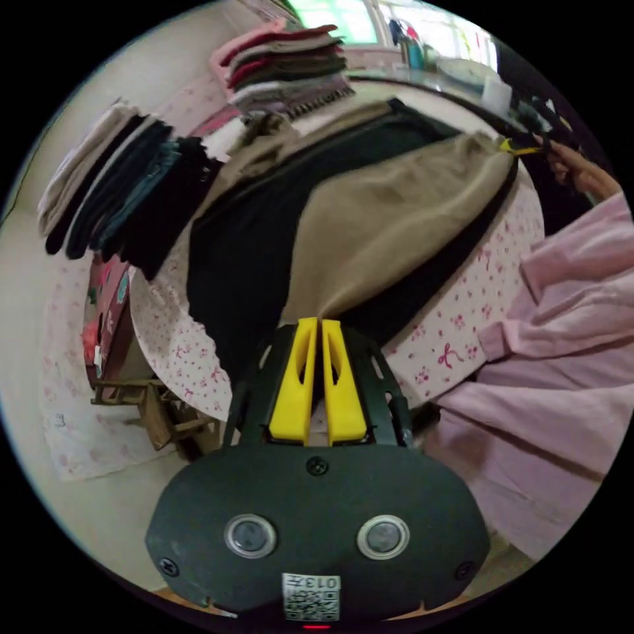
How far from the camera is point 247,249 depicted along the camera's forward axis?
0.294m

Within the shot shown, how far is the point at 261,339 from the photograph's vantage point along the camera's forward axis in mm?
257

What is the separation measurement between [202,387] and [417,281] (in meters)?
0.384

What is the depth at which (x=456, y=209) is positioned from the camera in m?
0.188

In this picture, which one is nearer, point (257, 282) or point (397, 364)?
point (397, 364)

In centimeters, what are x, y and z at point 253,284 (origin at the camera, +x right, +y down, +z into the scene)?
(-10.3, -5.7, 27.7)

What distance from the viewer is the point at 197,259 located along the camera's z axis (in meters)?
0.328

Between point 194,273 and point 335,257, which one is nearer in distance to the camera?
point 335,257

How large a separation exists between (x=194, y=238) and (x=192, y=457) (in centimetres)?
191.8

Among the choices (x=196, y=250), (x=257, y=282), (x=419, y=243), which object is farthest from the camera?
(x=196, y=250)

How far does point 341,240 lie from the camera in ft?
0.723

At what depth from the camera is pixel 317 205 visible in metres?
0.228

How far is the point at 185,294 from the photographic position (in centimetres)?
34.3

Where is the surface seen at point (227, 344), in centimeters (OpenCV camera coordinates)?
(-14.5, 3.7, 27.2)

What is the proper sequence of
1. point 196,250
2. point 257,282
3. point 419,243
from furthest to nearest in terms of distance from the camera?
point 196,250, point 257,282, point 419,243

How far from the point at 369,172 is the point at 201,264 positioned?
0.353 meters

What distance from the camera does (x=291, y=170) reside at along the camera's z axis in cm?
30.9

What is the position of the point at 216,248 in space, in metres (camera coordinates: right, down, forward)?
(-0.202, -0.142, 0.317)

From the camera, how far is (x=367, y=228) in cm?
21.9

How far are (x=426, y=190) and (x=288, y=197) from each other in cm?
23.5

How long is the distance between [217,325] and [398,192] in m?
0.357

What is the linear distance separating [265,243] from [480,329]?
13.53 inches
